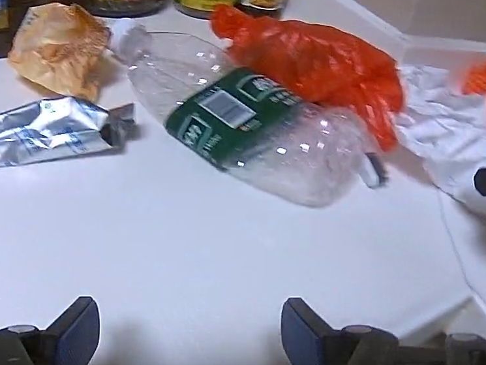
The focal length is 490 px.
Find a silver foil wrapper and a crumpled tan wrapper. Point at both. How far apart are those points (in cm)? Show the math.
Silver foil wrapper: pixel (23, 135), depth ≈ 27.2 cm
Crumpled tan wrapper: pixel (59, 50), depth ≈ 32.3 cm
Difference across the image ≈ 6.6 cm
Depth difference = 32.3 - 27.2 = 5.1 cm
Distance = √(difference across the image² + depth difference²) = √(6.6² + 5.1²) = 8.3 cm
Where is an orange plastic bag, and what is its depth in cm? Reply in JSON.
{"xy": [316, 63], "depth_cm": 33.3}
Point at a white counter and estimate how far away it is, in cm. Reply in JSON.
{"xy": [23, 246], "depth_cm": 23.6}
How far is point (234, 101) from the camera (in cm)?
32.2
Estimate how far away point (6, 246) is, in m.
0.23
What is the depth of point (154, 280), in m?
0.23
